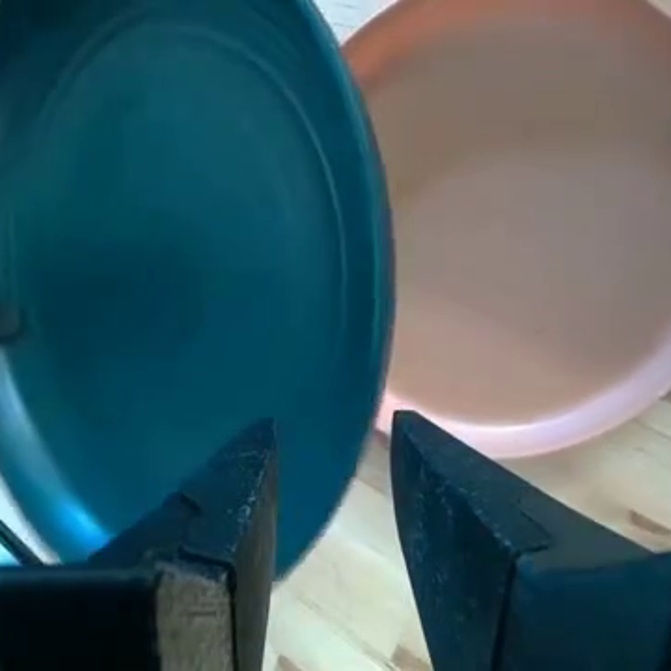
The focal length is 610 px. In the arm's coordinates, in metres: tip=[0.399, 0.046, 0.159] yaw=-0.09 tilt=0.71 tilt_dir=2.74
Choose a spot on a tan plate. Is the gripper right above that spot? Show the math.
Tan plate: pixel (561, 138)
Going straight down, the gripper lands at: (574, 335)
Gap right in the image ≈ -0.010 m
Gap up in the image ≈ 0.075 m
Image right, in the arm's axes = (cos(yaw), sin(yaw)) = (cos(-0.09), sin(-0.09)) = (0.996, -0.090)
Image up, in the arm's axes = (-sin(yaw), cos(yaw)) = (0.090, 0.996)
Move = gap right × image right + gap up × image up = -0.010 × (0.996, -0.090) + 0.075 × (0.090, 0.996) = (-0.003, 0.076) m
Goal = tip + move = (0.399, 0.046) + (-0.003, 0.076) = (0.396, 0.122) m
Length of the move = √((-0.003)² + 0.076²) = 0.076 m
Lined up (within 0.02 m)? 0.076 ≥ 0.02, so no
